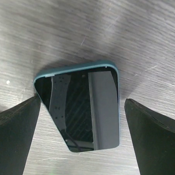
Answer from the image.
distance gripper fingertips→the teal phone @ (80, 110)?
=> Distance is 0.01 meters.
